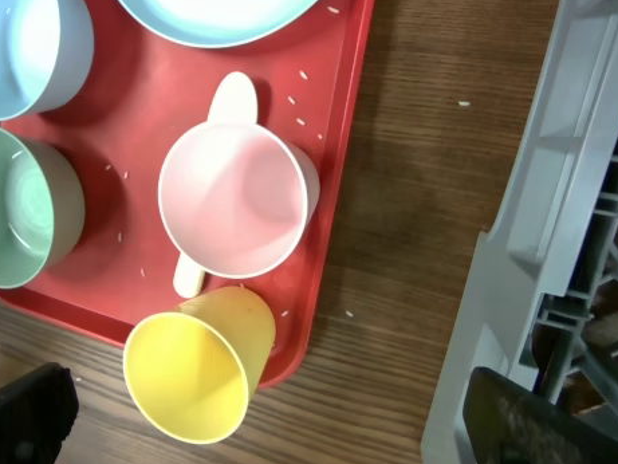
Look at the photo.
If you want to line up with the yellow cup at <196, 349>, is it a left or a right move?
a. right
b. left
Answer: b
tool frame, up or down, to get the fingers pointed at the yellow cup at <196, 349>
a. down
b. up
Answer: a
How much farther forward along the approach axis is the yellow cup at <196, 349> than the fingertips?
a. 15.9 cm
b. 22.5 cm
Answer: a
